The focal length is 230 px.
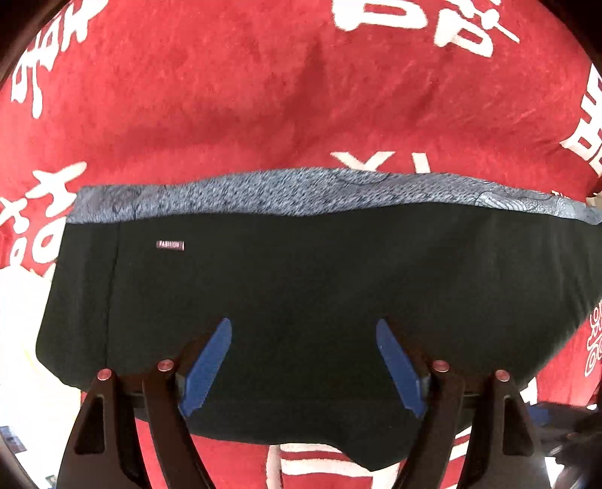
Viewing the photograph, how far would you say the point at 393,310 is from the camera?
0.16 m

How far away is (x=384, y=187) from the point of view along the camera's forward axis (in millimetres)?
175

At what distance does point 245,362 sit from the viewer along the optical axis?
0.15 m

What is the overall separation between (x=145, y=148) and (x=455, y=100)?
1.126 feet

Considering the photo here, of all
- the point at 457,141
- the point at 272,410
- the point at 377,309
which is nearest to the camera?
the point at 272,410

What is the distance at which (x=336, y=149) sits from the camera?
22.7 cm

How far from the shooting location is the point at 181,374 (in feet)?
0.22

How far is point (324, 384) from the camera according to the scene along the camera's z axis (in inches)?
5.55

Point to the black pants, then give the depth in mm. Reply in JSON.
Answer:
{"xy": [301, 285], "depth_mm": 166}

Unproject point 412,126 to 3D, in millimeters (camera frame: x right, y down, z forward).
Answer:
(121, -142, 205)

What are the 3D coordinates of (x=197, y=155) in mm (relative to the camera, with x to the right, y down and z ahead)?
(-112, -107, 213)

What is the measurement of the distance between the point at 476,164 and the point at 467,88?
99 mm

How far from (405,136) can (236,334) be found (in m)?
0.26

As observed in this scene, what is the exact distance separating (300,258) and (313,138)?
13.9 cm

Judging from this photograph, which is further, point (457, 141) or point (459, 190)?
point (457, 141)

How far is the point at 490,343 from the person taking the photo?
13.9 cm

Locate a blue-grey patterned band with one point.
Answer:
(301, 190)

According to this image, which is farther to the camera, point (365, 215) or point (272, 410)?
point (365, 215)

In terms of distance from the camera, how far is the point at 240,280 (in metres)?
0.17

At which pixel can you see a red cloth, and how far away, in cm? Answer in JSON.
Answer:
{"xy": [225, 94], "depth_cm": 16.4}
